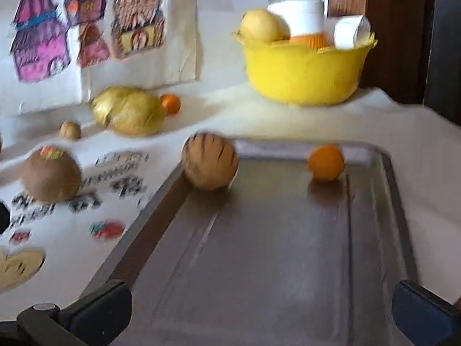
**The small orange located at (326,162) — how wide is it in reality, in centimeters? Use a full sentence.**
Edge to edge, the small orange located at (326,162) spans 3.6 cm.

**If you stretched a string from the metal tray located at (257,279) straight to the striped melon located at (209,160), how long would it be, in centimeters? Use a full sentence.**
The direct distance between the metal tray located at (257,279) and the striped melon located at (209,160) works out to 12.0 cm.

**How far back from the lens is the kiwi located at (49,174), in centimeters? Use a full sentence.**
The kiwi located at (49,174) appears at a camera distance of 31.9 cm.

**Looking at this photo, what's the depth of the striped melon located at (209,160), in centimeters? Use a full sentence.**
The striped melon located at (209,160) lies at roughly 34.4 cm from the camera.

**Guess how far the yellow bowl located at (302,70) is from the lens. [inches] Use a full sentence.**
The range from the camera to the yellow bowl located at (302,70) is 20.3 in.

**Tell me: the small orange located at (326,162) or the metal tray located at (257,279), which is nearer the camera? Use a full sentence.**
The small orange located at (326,162) and the metal tray located at (257,279) differ in depth, and the closer of them is the metal tray.

